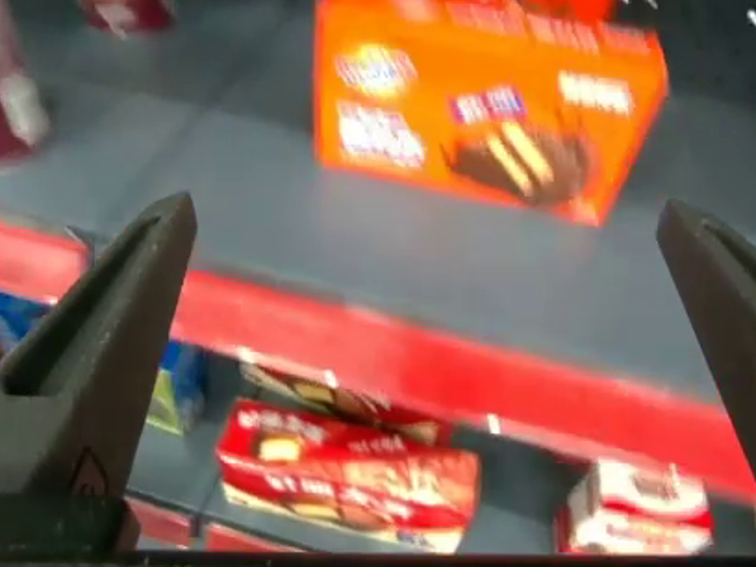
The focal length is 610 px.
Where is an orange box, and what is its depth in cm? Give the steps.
Position in the image: (488, 102)
Endpoints: (315, 66), (646, 133)
Span in the image = sqrt((646 - 315)^2 + (133 - 66)^2) = 338 px
Real span ≈ 18.2 cm
Distance from the camera = focal length * real span / span in the image = 610 * 18.2 / 338 = 32.8 cm
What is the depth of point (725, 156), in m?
0.44
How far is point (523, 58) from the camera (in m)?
0.31
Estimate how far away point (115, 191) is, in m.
0.35
